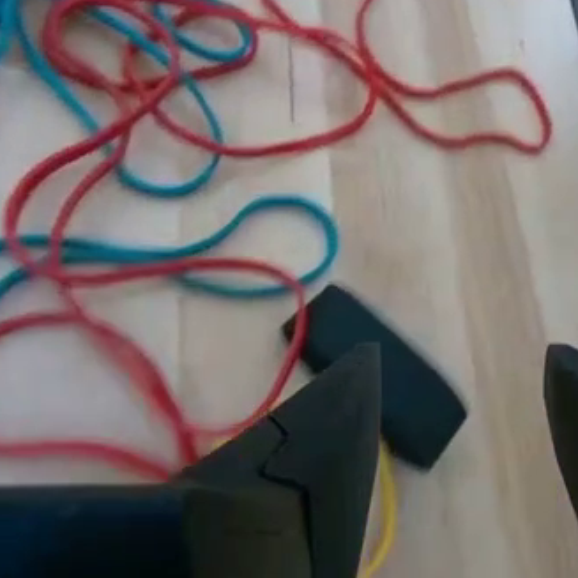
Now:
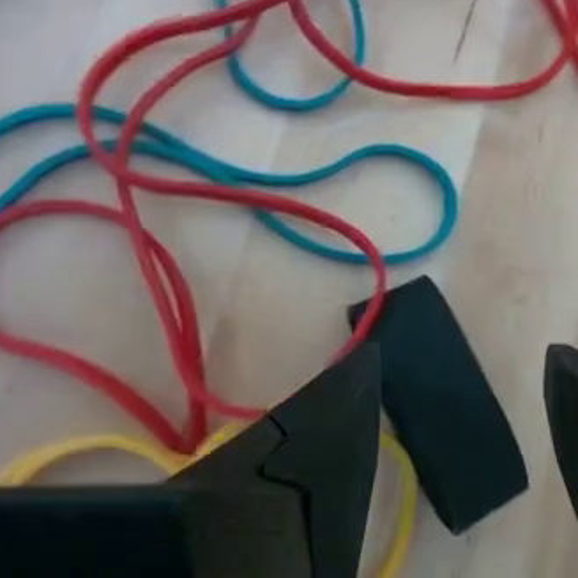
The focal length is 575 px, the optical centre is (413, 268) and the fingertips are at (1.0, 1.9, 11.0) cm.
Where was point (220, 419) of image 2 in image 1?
[206, 441]
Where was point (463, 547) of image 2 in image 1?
[439, 488]
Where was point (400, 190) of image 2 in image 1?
[287, 227]
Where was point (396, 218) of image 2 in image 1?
[293, 249]
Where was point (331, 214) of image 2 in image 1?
[245, 260]
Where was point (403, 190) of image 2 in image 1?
[290, 226]
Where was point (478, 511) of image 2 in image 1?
[439, 445]
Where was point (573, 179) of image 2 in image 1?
[414, 181]
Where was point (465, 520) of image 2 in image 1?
[432, 458]
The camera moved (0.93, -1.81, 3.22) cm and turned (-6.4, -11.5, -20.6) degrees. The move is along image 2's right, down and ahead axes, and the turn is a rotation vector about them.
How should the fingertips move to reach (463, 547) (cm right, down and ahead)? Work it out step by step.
Same point in image 1: (439, 488)
Lens distortion: small
With the camera's turn undone = (439, 488) rotated by (6.4, 11.5, 20.6) degrees = (484, 437)
Shift in y = 437 − 547 = -110 px
Pixels from centre = 437 − 268 = 169 px
Depth = (focal length × move down − pixels from centre × move ahead) / shift = (575 × (-1.81) − 169 × 3.22) / (-110) = (-1040.75 − 544.18) / (-110) = -1584.93 / (-110) = 14.4 cm
Right of the camera = (x − centre x) × depth / focal length = (463 − 413) × 14.4 / 575 = 1.3 cm
Down from the camera = (y − centre y) × depth / focal length = (547 − 268) × 14.4 / 575 = 7.0 cm
From the fingertips = (right, down, depth) − fingertips = (1.3, 7.0, 14.4) − (1.0, 1.9, 11.0) = (0.3, 5.1, 3.4) cm
Is that point where the fingertips would close? no
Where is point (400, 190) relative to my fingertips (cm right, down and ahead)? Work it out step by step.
Same point in image 1: (287, 227)
Lens distortion: small
With the camera's turn undone = (287, 227) rotated by (6.4, 11.5, 20.6) degrees = (435, 143)
Shift in y = 143 − 190 = -47 px
Pixels from centre = 143 − 268 = -125 px
Depth = (focal length × move down − pixels from centre × move ahead) / shift = (575 × (-1.81) − (-125) × 3.22) / (-47) = (-1040.75 − (-402.5)) / (-47) = -638.25 / (-47) = 13.6 cm
Right of the camera = (x − centre x) × depth / focal length = (400 − 413) × 13.6 / 575 = -0.3 cm
Down from the camera = (y − centre y) × depth / focal length = (190 − 268) × 13.6 / 575 = -1.8 cm
From the fingertips = (right, down, depth) − fingertips = (-0.3, -1.8, 13.6) − (1.0, 1.9, 11.0) = (-1.3, -3.7, 2.6) cm
Is that point where the fingertips would close? no
